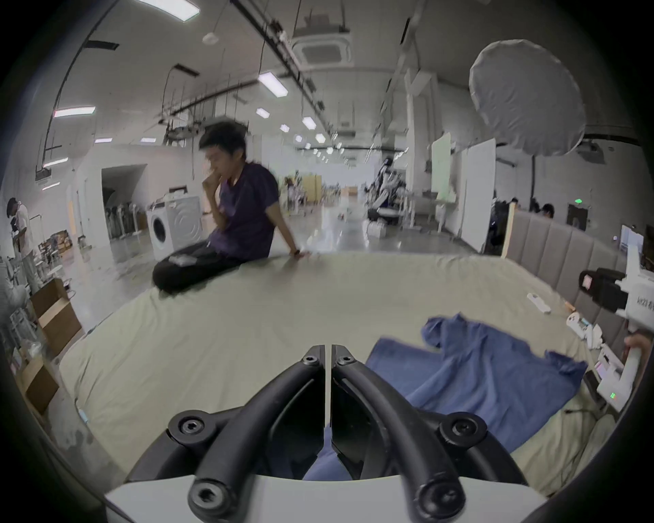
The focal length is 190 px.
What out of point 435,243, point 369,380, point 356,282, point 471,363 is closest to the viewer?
point 369,380

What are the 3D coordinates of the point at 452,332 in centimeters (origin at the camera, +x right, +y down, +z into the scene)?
(28.3, 15.9, 36.4)

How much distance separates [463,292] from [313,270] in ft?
1.585

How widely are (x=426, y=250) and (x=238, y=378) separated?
2.128m

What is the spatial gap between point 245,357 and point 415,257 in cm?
66.0

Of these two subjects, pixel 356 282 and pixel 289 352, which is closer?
pixel 289 352

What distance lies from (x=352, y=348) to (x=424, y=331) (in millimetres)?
169

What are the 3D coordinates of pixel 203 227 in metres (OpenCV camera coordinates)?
(-1.716, -0.485, 2.322)

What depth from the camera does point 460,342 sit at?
0.336 meters

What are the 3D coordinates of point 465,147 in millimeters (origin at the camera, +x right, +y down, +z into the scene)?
(2805, -2336, 2841)

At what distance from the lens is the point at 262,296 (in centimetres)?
51.5

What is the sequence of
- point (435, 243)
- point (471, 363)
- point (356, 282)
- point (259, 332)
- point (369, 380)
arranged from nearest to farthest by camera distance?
point (369, 380)
point (471, 363)
point (259, 332)
point (356, 282)
point (435, 243)

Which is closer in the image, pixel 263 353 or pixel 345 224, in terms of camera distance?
pixel 263 353

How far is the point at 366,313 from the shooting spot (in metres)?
0.446

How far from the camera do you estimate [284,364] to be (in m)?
0.330

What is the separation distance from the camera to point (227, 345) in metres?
0.363

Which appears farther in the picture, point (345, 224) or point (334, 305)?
point (345, 224)

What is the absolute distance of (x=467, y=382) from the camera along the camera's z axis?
25.5 centimetres

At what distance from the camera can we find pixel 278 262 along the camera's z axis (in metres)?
0.698

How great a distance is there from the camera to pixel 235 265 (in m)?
0.716

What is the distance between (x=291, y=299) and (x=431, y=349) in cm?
36.1

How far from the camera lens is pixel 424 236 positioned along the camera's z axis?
7.893ft

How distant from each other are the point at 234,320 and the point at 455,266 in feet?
2.454
